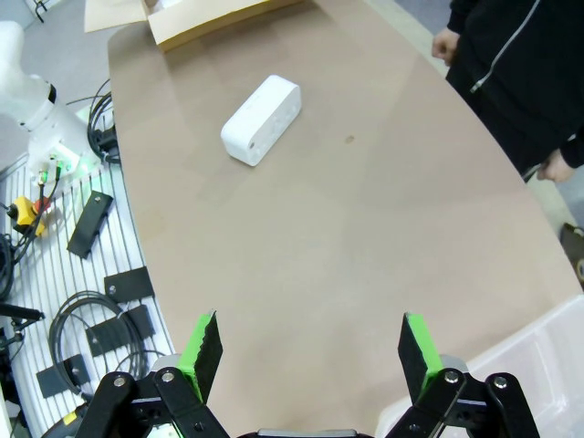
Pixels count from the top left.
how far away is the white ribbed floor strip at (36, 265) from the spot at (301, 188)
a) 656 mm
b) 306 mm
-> a
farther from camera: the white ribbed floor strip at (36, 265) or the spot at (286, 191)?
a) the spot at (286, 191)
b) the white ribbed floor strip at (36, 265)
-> b
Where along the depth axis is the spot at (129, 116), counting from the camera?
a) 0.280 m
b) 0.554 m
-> b
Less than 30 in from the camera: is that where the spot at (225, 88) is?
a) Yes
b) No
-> a
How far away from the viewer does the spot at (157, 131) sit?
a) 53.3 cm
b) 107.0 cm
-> a
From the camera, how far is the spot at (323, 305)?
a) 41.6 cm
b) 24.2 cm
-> a
